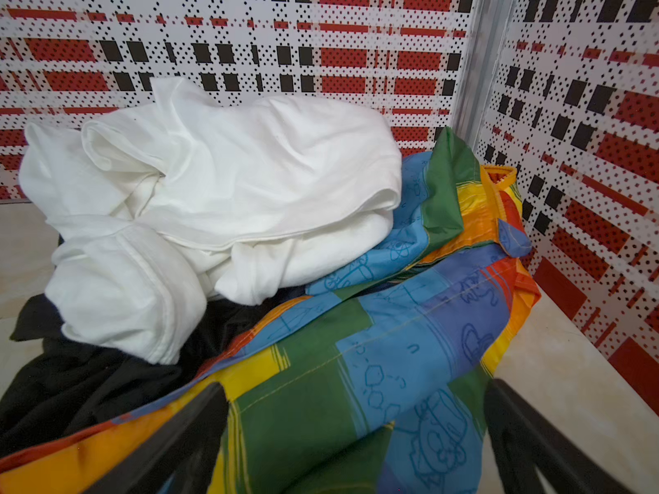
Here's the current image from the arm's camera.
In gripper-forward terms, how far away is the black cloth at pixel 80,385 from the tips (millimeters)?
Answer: 30
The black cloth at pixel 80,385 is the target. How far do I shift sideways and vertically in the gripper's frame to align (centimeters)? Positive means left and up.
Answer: 13.3, -3.1
